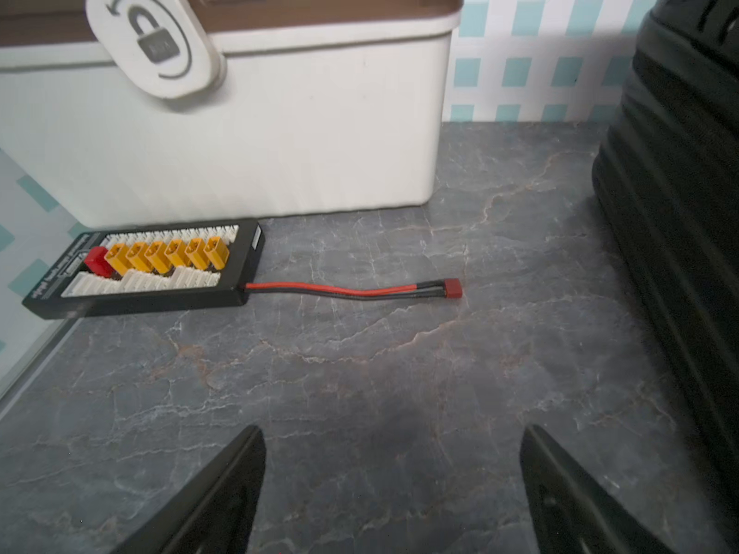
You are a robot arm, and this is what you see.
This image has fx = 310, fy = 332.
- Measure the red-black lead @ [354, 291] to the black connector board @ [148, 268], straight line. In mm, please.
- ~149 mm
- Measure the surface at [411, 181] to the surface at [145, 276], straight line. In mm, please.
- ~202 mm
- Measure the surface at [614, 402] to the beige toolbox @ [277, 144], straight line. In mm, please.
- ~252 mm
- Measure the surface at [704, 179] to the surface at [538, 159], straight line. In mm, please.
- ~178 mm
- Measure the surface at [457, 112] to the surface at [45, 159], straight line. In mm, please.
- ~406 mm
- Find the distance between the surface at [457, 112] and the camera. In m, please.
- It's about 0.40 m away.
